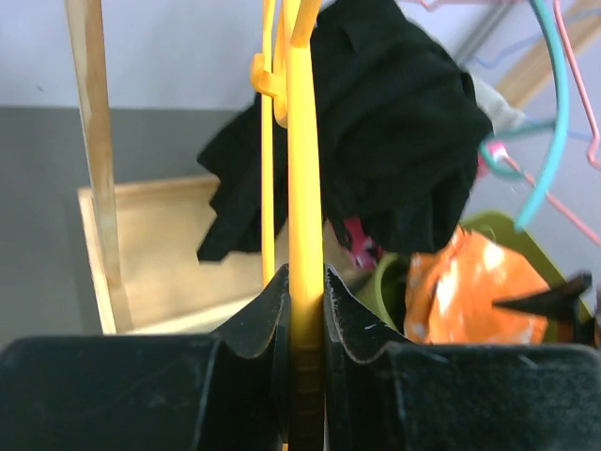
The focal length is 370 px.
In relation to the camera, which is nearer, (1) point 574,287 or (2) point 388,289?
(1) point 574,287

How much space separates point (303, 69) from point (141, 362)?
0.113 m

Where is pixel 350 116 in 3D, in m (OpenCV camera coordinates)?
(0.038, -0.092, 0.308)

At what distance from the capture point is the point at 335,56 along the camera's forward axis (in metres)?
0.331

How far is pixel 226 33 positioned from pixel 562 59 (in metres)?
0.550

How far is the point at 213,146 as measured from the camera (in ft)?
1.595

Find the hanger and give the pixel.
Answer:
(302,188)

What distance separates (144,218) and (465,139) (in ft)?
1.602

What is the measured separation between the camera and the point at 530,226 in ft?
2.616

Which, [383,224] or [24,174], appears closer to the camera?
[383,224]

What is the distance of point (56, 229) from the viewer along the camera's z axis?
0.527 metres

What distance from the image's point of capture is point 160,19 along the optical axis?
56.8cm

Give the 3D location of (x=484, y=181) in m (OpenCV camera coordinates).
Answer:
(0.431, -0.107, 0.880)

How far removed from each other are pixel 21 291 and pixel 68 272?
0.182 ft

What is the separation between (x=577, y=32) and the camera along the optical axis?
0.425 metres

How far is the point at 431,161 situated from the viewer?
0.284 metres

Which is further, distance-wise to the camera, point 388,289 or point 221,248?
point 388,289

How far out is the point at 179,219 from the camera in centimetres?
60.1
